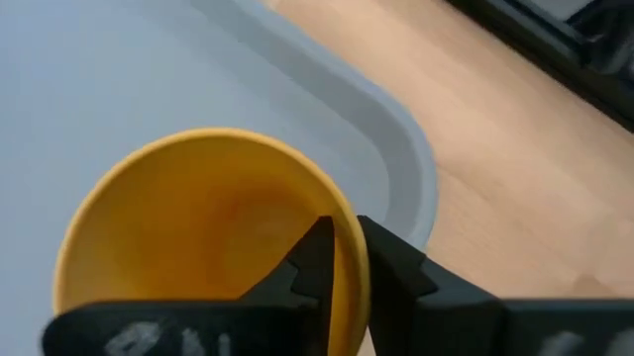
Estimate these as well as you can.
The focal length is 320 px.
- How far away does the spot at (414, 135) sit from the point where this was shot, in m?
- 0.181 metres
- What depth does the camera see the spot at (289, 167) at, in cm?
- 9.8 centimetres
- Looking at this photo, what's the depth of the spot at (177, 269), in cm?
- 12.4 centimetres
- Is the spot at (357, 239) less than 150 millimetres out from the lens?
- yes
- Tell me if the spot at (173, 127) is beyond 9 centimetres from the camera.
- yes
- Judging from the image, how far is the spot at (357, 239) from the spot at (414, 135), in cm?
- 11.4 centimetres
